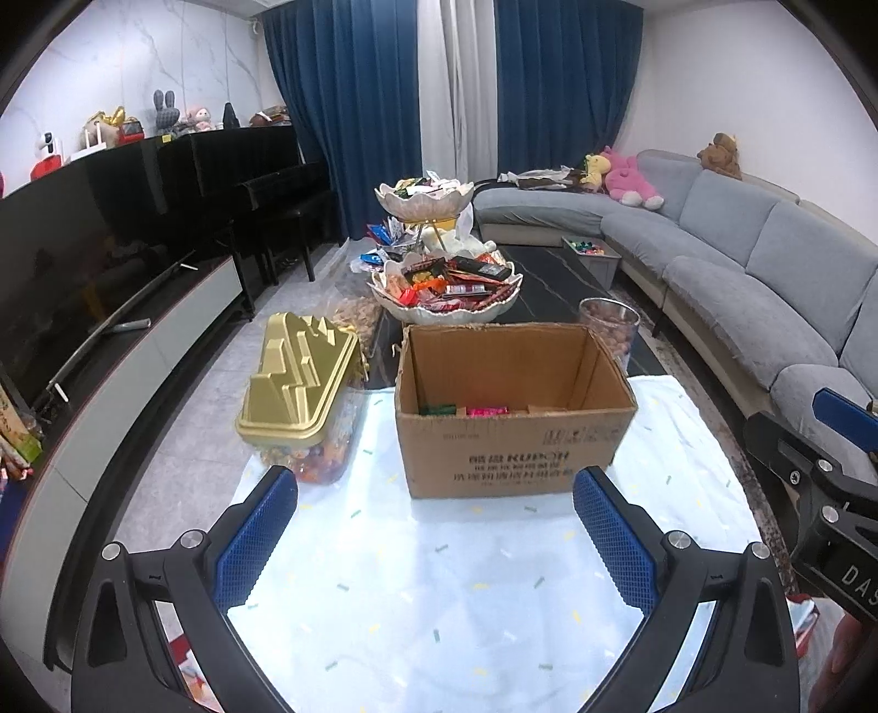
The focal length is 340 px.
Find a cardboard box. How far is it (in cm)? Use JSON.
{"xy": [568, 397], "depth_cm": 46.1}
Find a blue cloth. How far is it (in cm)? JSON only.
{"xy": [355, 97], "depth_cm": 185.2}
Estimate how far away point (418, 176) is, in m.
2.245
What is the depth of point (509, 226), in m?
1.776
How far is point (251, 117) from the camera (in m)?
1.721
